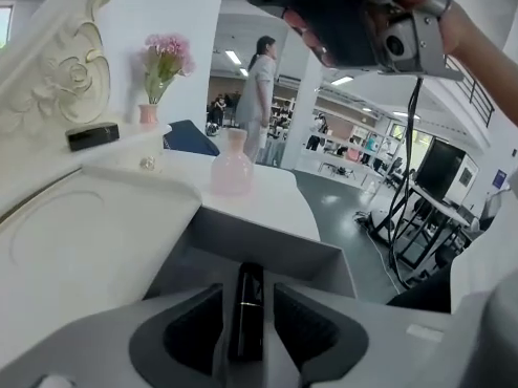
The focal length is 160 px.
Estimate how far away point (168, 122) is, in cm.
49.5
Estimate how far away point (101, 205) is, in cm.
9.2
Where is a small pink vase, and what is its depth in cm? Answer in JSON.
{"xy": [233, 168], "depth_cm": 26.0}
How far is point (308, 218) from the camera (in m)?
0.269
